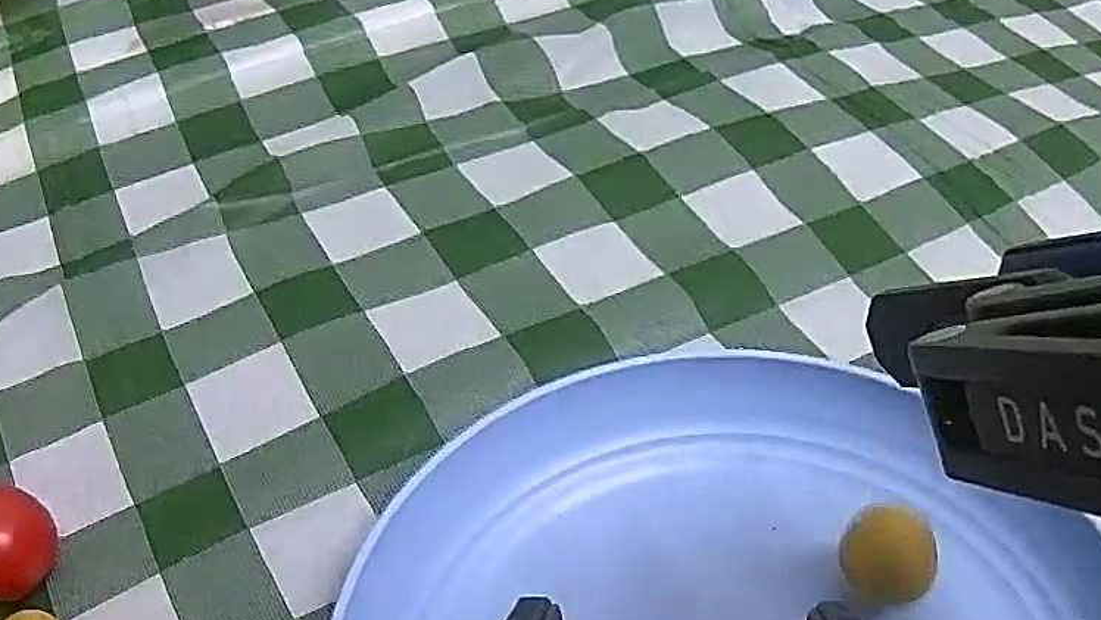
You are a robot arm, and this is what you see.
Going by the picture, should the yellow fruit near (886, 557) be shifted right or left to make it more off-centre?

Right

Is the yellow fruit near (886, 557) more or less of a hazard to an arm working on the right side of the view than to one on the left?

More

